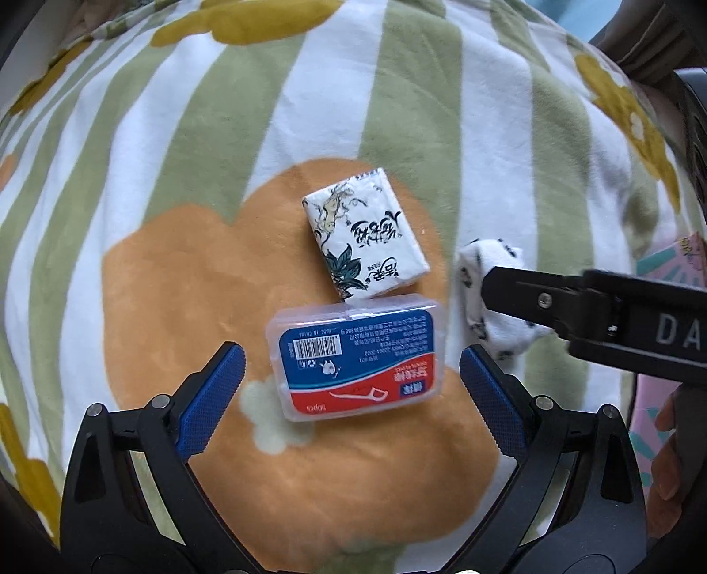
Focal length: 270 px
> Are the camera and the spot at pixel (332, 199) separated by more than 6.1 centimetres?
Yes.
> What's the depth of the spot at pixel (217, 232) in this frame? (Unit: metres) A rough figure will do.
0.13
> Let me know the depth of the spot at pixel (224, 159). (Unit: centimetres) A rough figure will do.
14
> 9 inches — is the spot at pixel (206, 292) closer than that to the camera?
Yes.
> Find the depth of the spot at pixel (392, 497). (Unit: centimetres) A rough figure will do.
12
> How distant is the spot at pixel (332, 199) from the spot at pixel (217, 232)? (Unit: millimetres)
65
